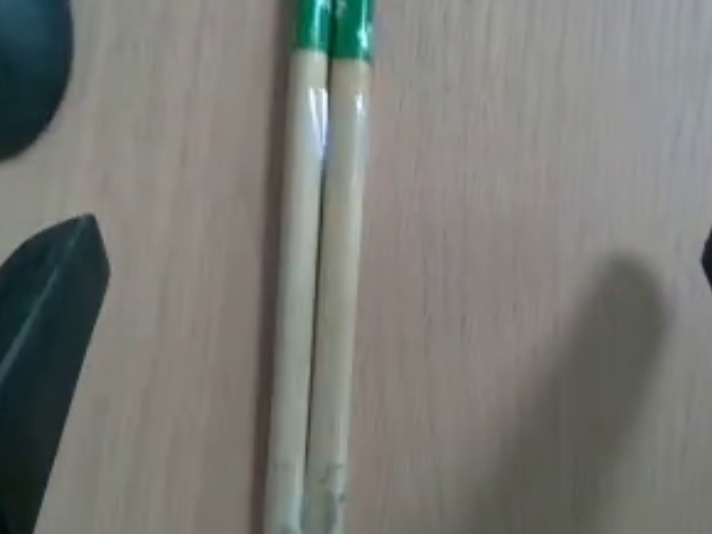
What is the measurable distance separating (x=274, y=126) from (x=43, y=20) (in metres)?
0.042

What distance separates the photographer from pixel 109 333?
0.480ft

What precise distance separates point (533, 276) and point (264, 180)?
5.1 cm

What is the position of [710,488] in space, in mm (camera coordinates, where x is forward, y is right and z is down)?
(142, 63, 40)

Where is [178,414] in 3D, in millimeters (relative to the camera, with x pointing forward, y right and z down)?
(146, -33, 27)

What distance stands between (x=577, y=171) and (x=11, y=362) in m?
0.097

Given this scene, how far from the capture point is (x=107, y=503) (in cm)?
14.6

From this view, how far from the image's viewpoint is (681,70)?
0.140 meters

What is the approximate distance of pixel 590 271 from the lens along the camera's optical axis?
14.1cm

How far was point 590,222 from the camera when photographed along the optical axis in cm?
14.1

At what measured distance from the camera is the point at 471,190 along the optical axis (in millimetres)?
141

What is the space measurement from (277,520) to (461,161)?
0.234 ft

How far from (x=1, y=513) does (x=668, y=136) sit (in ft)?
0.389

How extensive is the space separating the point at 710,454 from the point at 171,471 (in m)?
0.097

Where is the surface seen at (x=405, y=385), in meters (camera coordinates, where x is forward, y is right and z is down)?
(0.141, 0.009, 0.021)

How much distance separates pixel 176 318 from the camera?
0.146 m

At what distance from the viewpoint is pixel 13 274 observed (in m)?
0.104

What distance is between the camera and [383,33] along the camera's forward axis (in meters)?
0.141
